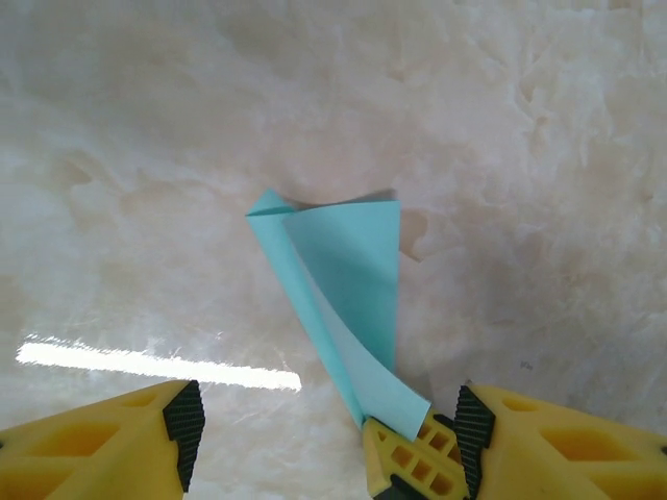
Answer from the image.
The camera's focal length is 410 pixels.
How far do the arm's fingertips sit from the paper at 331,254, in inches? Roughly is fine. 5 in
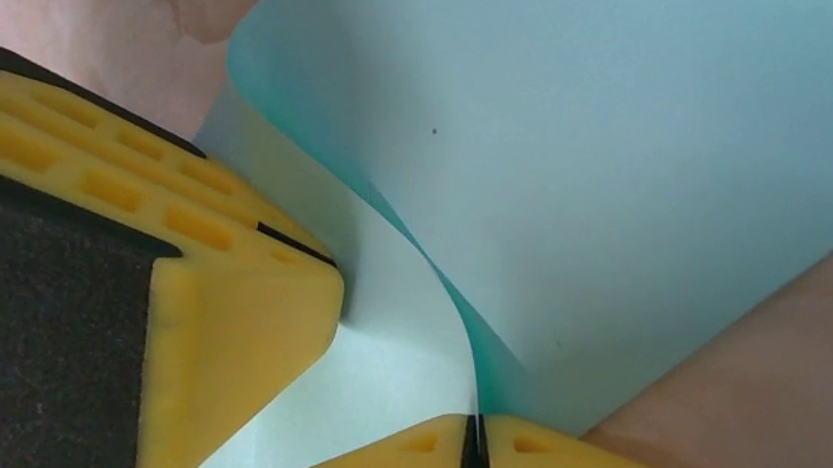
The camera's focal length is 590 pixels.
How far do the arm's fingertips sit from the paper at 627,89, in inches? Roughly is fine. 2 in
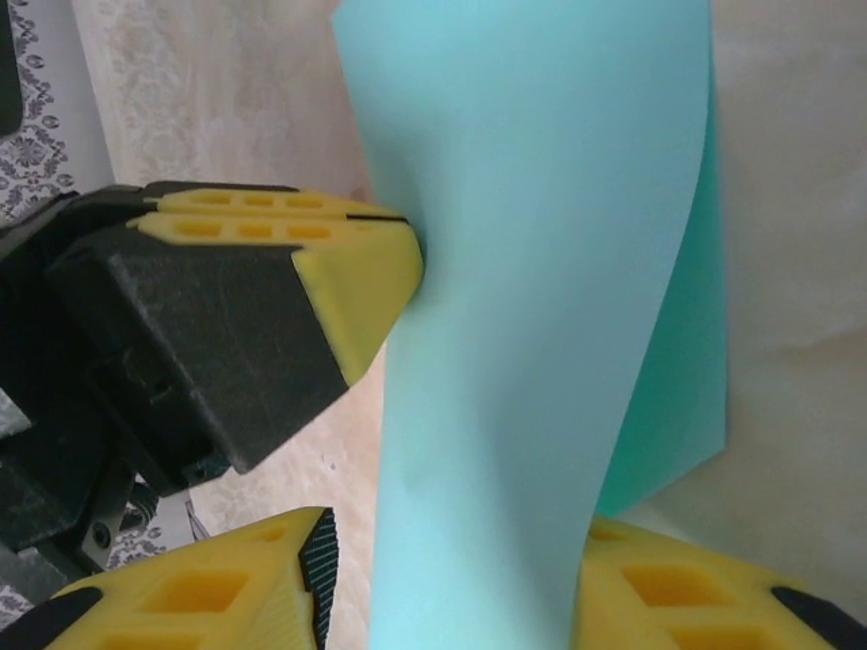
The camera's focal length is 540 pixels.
How far do the arm's fingertips sit from the paper at 534,129, in inches? Roughly is fine. 3 in
